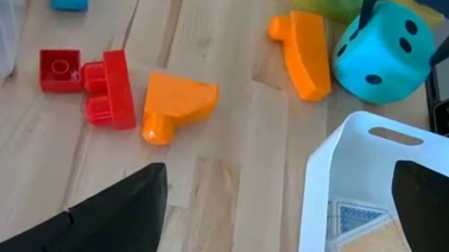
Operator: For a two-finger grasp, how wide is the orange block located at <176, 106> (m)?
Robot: approximately 0.054 meters
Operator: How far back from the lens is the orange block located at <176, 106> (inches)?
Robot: approximately 13.2 inches
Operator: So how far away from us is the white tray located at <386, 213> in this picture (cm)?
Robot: approximately 36.4 centimeters
